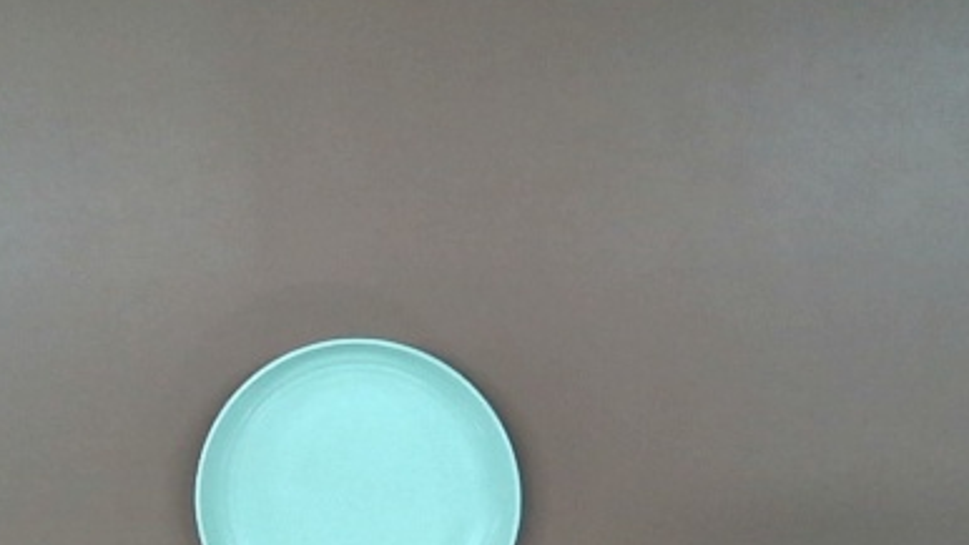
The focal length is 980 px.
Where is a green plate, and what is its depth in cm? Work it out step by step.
Position in the image: (355, 498)
Edges: (194, 499), (520, 499)
Span in the image = 520 - 194 = 326 px
True span ≈ 20.0 cm
Distance from the camera = focal length × true span / span in the image = 980 × 20.0 / 326 = 60.1 cm
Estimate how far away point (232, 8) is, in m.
0.598
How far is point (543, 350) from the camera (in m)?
0.608
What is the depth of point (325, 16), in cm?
59.7
